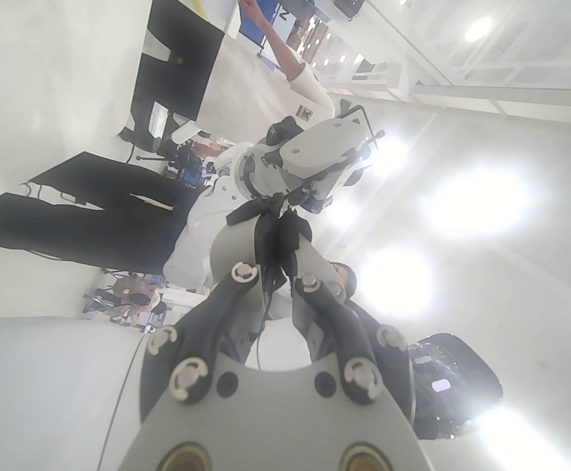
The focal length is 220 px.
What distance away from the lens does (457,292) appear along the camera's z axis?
254.9cm

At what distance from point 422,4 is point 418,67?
1.379 meters

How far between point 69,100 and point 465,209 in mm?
3122

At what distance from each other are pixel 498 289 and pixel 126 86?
122.72 inches

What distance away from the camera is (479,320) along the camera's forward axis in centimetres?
230.5

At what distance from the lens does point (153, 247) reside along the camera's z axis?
0.721 m

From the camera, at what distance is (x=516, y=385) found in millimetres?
2001

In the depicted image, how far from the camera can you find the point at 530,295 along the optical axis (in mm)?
2077

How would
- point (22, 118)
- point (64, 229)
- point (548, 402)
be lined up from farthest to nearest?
point (548, 402), point (64, 229), point (22, 118)

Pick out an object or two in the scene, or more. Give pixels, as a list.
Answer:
- thin black strap (268, 287)

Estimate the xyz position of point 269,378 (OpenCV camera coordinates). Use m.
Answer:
(-0.005, 0.041, 0.068)

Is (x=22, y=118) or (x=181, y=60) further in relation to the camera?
(x=181, y=60)

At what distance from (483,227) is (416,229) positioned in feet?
3.115

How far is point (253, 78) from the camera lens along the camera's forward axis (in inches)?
33.87

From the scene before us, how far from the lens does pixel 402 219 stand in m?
3.584

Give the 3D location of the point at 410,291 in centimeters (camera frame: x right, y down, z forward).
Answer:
(159.8, 70.2, 297.9)

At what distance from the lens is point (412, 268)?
3118 millimetres

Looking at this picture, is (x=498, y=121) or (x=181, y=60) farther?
(x=498, y=121)
